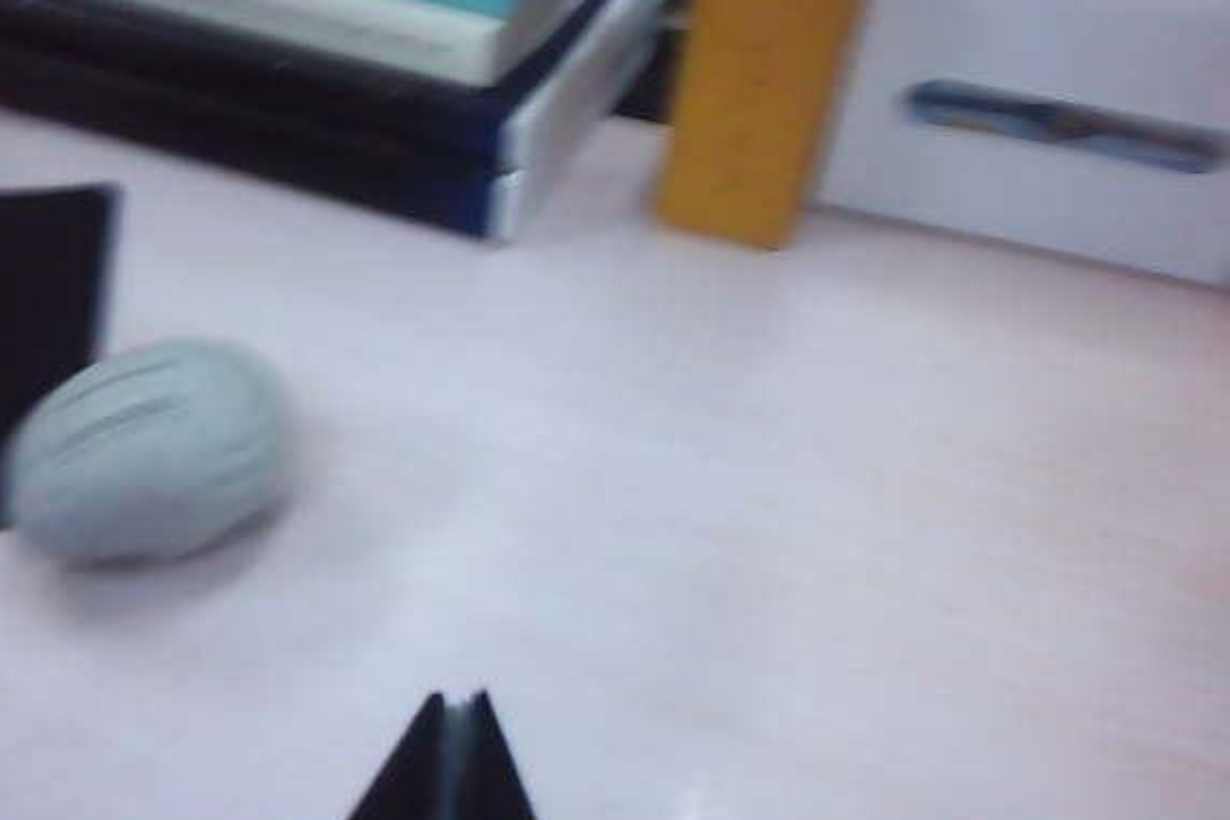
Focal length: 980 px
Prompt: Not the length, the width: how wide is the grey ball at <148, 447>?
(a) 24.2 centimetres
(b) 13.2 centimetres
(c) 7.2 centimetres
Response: (c) 7.2 centimetres

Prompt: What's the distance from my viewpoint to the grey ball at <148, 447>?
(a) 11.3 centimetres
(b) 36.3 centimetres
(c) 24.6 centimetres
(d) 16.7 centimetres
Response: (c) 24.6 centimetres

